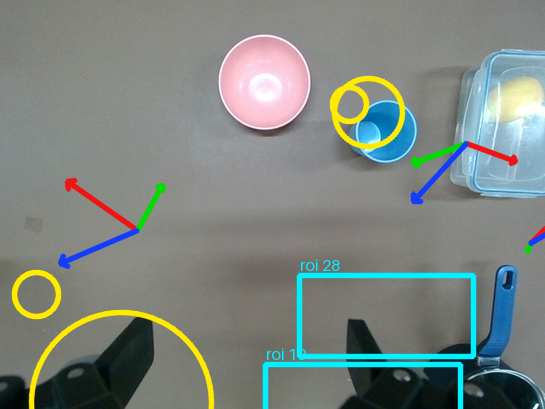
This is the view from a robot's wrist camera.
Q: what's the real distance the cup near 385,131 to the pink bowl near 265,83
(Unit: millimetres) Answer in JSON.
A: {"estimate_mm": 206}
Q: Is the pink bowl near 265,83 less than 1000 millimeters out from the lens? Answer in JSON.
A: {"estimate": true}
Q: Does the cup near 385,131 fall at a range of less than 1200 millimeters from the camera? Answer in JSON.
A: {"estimate": true}
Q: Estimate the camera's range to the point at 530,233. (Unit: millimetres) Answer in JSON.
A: {"estimate_mm": 573}
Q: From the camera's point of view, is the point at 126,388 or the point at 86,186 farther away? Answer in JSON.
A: {"estimate": "point at 86,186"}
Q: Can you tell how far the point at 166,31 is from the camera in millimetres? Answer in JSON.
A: {"estimate_mm": 523}
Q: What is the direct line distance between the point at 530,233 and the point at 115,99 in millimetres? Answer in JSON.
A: {"estimate_mm": 746}
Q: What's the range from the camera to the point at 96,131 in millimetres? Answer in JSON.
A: {"estimate_mm": 542}
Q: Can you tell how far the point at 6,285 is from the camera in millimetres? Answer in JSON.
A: {"estimate_mm": 572}
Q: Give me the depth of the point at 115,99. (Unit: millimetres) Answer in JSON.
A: {"estimate_mm": 535}
